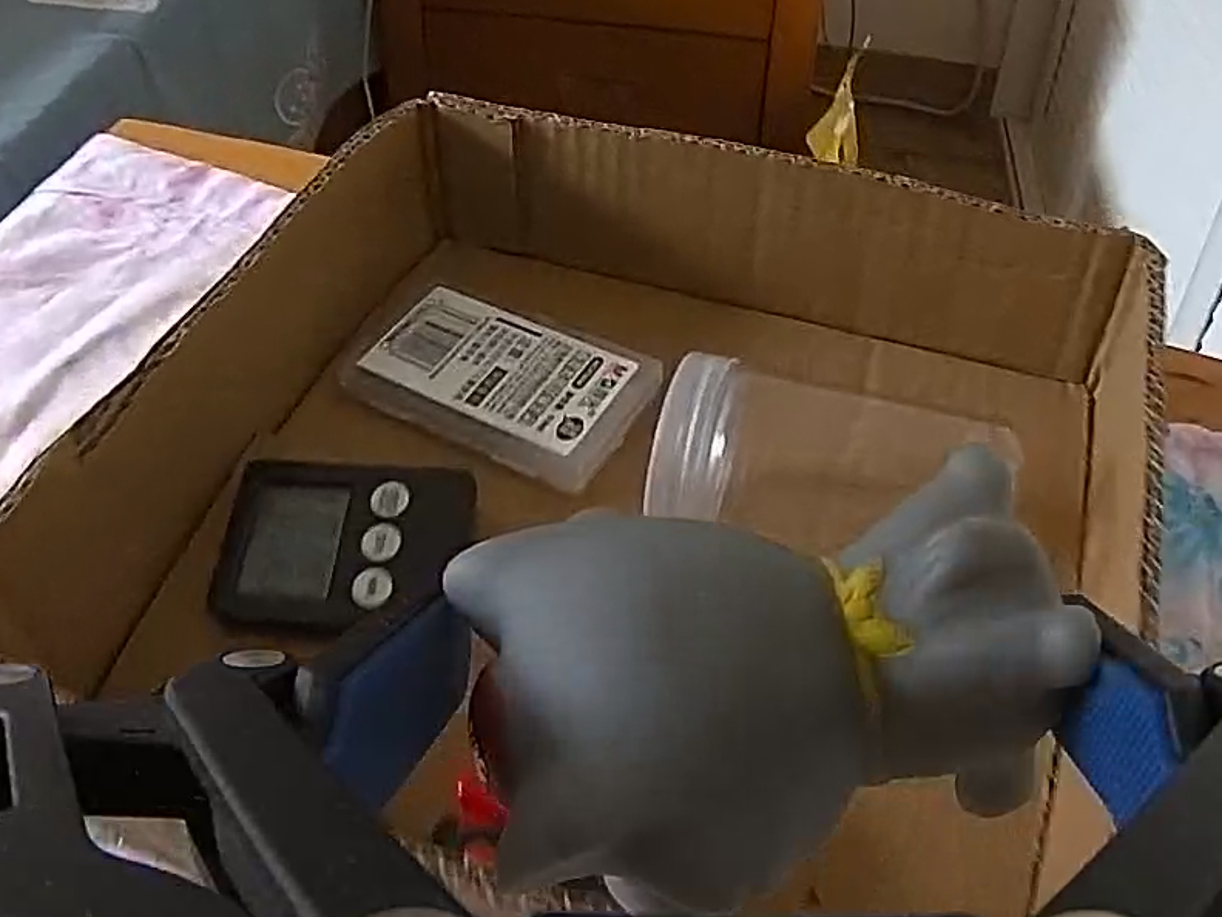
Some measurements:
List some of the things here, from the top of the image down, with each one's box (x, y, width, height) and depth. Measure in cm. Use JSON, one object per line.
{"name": "white labeled package", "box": [343, 287, 320, 205], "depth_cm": 33.6}
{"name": "clear plastic jar", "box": [643, 354, 378, 200], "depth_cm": 34.2}
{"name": "black digital timer", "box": [210, 462, 265, 171], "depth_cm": 28.7}

